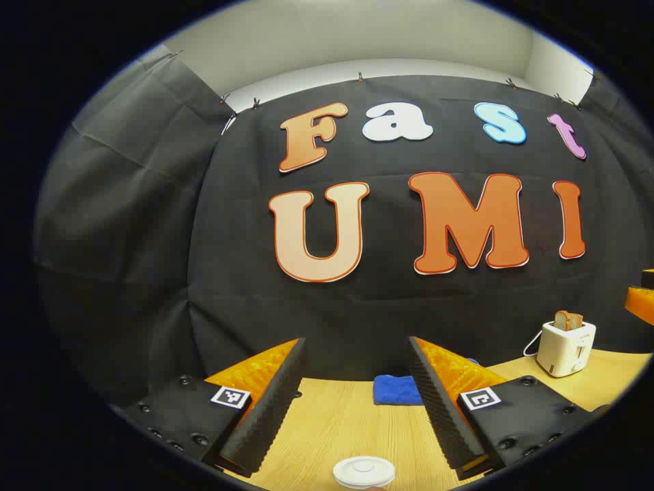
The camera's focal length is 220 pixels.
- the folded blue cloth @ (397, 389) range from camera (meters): 0.460
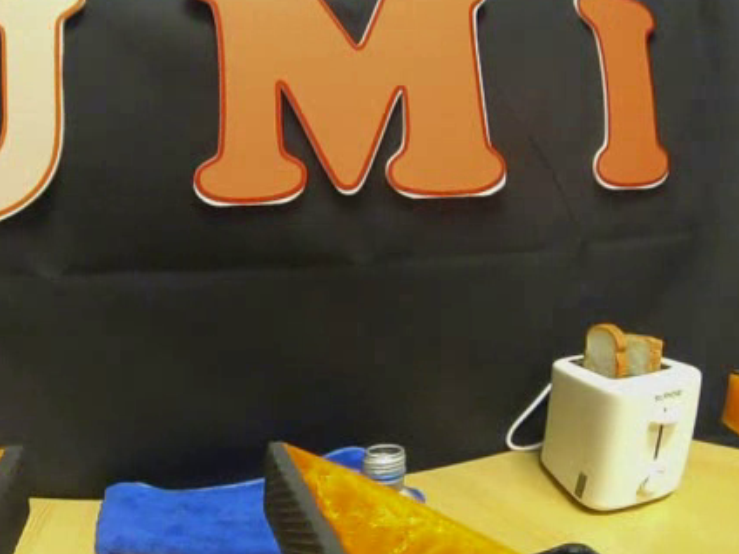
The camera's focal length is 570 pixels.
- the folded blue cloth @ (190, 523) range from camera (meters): 0.521
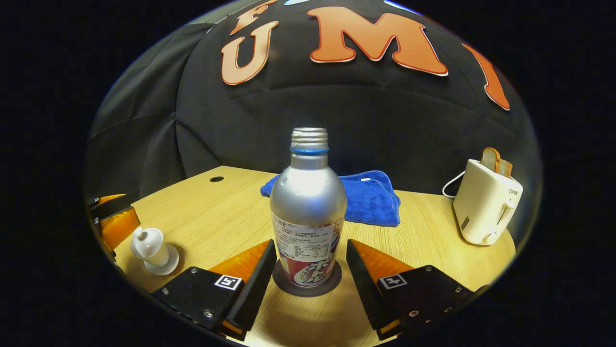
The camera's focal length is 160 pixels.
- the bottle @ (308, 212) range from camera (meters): 0.092
